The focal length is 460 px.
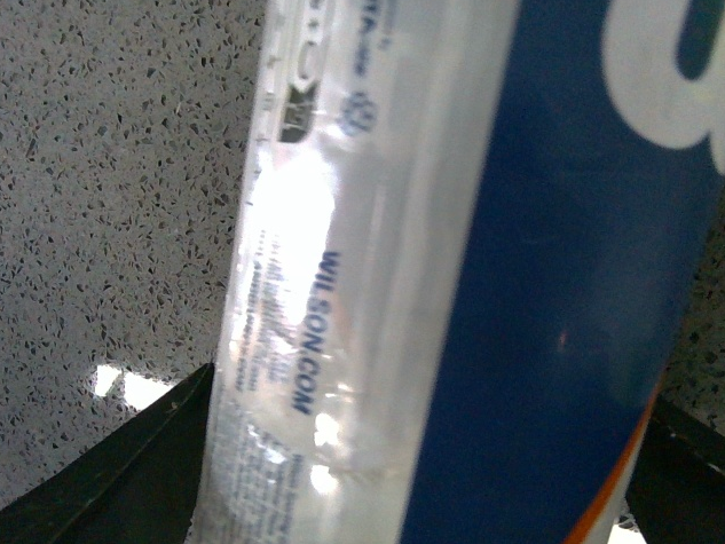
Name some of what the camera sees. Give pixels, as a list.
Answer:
- tennis can (341,284)

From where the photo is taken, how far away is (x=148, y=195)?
142 millimetres

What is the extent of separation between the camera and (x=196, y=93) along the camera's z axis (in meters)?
0.134

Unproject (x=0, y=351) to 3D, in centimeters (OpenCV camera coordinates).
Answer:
(-13.4, 2.9, 16.7)

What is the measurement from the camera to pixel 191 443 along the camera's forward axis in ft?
0.276

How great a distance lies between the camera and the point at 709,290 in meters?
0.102

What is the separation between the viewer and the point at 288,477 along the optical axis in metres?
0.063

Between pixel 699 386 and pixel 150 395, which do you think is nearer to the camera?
pixel 699 386

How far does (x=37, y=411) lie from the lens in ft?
0.539

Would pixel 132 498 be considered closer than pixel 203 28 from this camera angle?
Yes

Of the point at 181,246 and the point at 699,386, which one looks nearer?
the point at 699,386

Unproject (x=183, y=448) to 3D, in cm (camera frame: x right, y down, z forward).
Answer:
(-3.2, 3.2, 8.2)

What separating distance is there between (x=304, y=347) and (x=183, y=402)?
0.117 feet

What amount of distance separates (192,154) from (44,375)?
10.0cm

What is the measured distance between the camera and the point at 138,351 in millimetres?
148

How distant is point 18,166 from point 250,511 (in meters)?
0.155

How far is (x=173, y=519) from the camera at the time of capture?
0.080 meters

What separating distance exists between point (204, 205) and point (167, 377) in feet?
0.185
